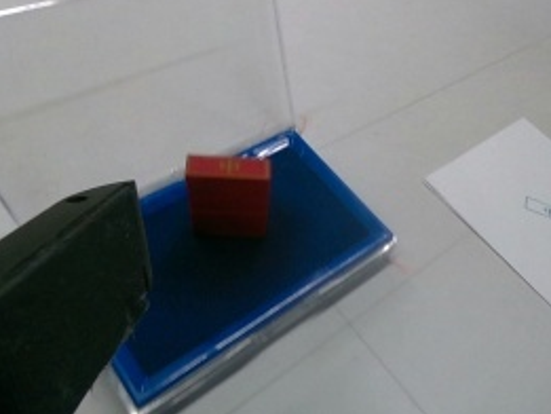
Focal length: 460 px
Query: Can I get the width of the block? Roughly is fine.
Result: 33 mm.
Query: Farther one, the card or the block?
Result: The card.
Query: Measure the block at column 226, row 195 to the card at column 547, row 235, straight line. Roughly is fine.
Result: 182 mm.
